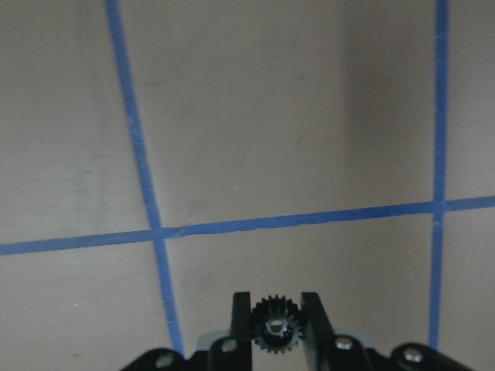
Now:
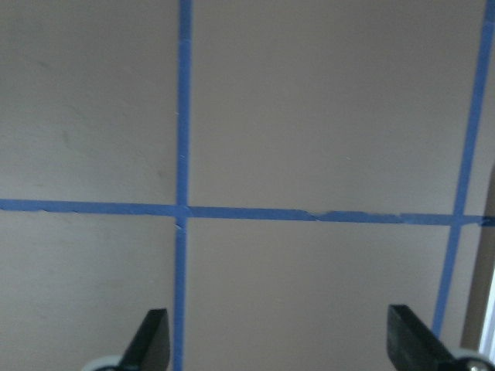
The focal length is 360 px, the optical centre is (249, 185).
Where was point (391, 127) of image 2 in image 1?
out of view
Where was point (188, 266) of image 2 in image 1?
[444, 258]
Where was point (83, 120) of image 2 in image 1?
[343, 131]
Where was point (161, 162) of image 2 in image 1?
[419, 160]
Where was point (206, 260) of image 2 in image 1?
[463, 249]
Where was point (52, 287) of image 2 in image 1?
hidden
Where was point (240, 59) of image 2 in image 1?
out of view
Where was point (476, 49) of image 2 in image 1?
out of view
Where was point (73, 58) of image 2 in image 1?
[332, 70]
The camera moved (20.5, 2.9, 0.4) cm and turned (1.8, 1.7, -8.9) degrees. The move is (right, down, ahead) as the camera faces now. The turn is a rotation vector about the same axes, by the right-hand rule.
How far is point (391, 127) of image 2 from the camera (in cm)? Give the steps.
Same point in image 1: out of view, so can't triangulate
Depth: about 29.6 cm
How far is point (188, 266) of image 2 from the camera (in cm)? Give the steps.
Same point in image 1: (444, 258)
Lens distortion: small
With the camera's turn undone = (444, 258) rotated by (-1.8, -1.7, 8.9) degrees = (418, 297)
Parallax in x = 418 - 188 = 230 px
Pixels from centre = 418 - 249 = 169 px
Depth = (focal length * move right - pixels from centre * move ahead) / parallax = (360 * 20.5 - 169 * 0.4) / 230 = (7380 - 67.6) / 230 = 7312.4 / 230 = 31.8 cm
